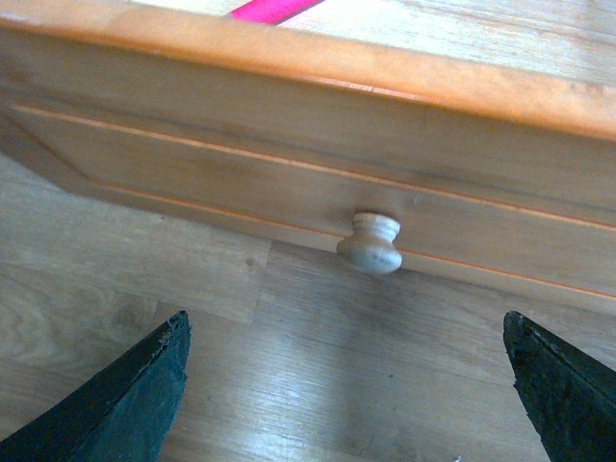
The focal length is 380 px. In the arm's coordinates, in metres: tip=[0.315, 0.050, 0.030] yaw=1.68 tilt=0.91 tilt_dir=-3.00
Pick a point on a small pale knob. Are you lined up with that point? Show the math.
Small pale knob: at (369, 250)
Going straight down, the gripper lands at: (326, 373)
Error right in the picture ≈ 0.012 m
Error up in the picture ≈ 0.030 m
Picture right, in the arm's axes = (cos(yaw), sin(yaw)) = (cos(1.68), sin(1.68)) = (-0.109, 0.994)
Picture up, in the arm's axes = (-sin(yaw), cos(yaw)) = (-0.994, -0.109)
Move = error right × picture right + error up × picture up = 0.012 × (-0.109, 0.994) + 0.030 × (-0.994, -0.109) = (-0.031, 0.009) m
Goal = tip + move = (0.315, 0.050) + (-0.031, 0.009) = (0.284, 0.059) m
Distance to move = √((-0.031)² + 0.009²) = 0.032 m
Lined up (within 0.02 m)? 0.032 ≥ 0.02, so no
